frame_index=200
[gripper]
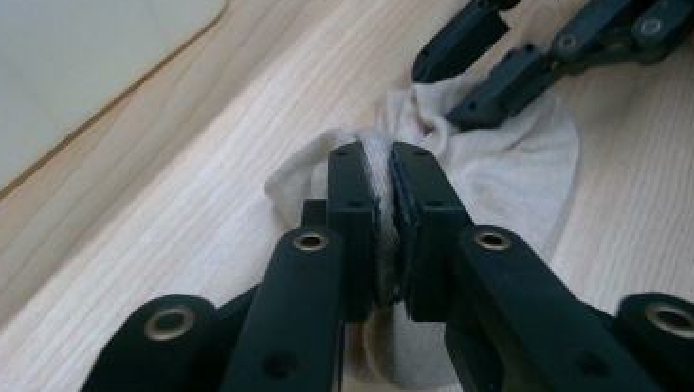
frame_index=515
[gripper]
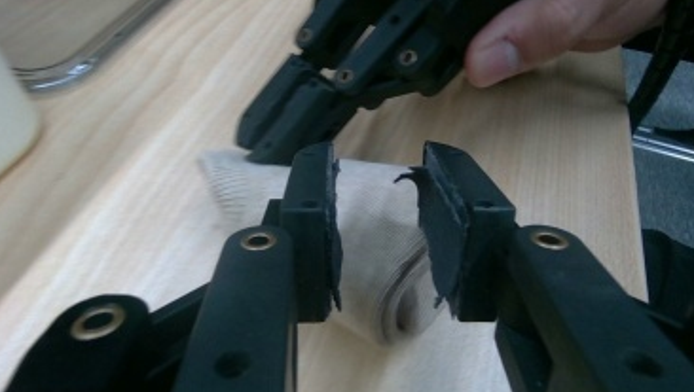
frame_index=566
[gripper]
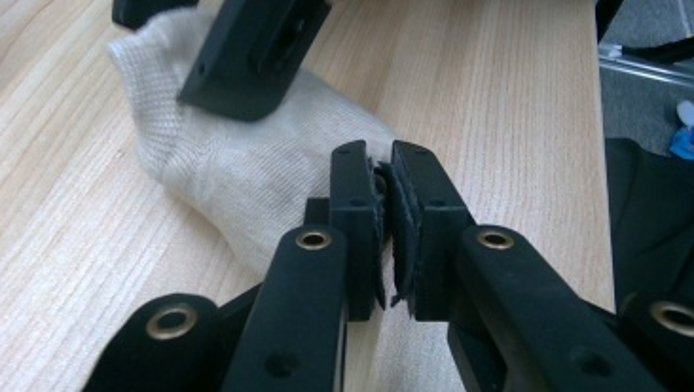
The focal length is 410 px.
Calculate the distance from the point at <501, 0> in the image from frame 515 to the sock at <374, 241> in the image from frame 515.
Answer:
Somewhere around 7.8 cm.
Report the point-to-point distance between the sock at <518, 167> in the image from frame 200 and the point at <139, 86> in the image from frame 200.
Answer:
Looks like 16.8 cm.
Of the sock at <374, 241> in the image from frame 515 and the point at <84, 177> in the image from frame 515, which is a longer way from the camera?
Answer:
The point at <84, 177> in the image from frame 515 is more distant.
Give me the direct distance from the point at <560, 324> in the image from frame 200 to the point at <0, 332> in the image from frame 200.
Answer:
About 16.1 cm.
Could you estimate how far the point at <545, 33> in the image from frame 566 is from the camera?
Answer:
Looks like 17.5 cm.
